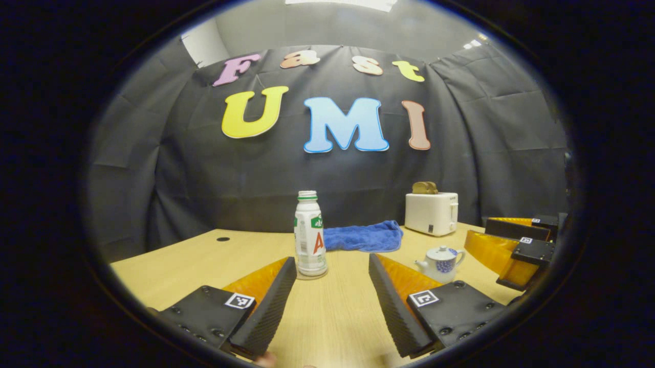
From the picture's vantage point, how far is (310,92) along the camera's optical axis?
2.356ft

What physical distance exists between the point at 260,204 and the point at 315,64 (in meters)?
0.987

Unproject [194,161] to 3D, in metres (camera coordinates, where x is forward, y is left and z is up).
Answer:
(0.663, 0.735, 0.162)

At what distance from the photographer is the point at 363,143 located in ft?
2.281

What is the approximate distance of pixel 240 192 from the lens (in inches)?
26.41

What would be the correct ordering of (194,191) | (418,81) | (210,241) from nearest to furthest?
1. (210,241)
2. (194,191)
3. (418,81)

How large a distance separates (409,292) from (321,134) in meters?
0.715

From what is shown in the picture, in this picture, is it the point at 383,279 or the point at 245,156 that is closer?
the point at 383,279

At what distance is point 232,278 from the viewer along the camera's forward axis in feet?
0.877

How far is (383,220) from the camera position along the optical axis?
2.259 feet

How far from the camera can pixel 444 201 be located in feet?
1.548

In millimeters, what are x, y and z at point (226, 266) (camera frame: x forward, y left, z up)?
(320, 268, -237)

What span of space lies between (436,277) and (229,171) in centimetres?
85.7

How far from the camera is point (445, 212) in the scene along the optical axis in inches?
18.45

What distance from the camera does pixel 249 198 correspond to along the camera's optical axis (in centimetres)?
67.1

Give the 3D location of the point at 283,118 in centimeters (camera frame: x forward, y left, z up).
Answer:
(70.3, 21.6, 37.4)

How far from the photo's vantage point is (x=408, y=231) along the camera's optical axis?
608 mm

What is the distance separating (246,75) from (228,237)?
1.085m

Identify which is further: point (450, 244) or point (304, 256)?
point (450, 244)

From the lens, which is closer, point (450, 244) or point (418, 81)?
point (450, 244)

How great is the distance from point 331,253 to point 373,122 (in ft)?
2.184

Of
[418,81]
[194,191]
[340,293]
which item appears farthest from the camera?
[418,81]

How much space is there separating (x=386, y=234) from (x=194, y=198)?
0.934 m
